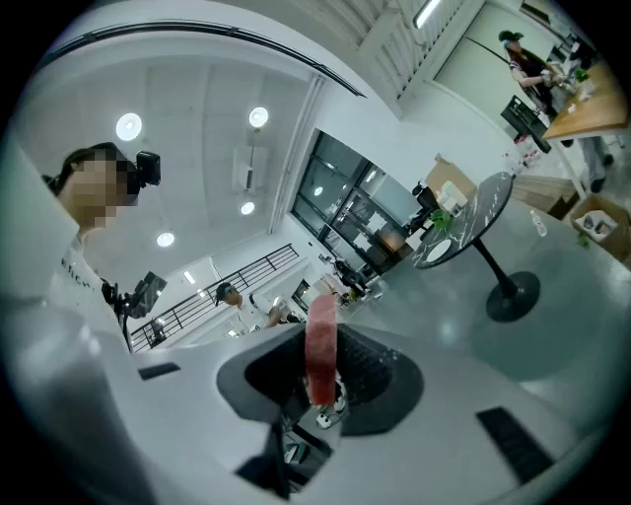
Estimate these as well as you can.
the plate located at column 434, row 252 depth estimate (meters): 0.69
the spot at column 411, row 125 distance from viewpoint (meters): 2.30
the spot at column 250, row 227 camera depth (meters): 6.15
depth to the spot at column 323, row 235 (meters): 5.86
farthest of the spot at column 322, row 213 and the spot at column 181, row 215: spot at column 322, row 213
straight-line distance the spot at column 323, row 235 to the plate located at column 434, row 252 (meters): 5.24
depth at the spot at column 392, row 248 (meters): 4.31
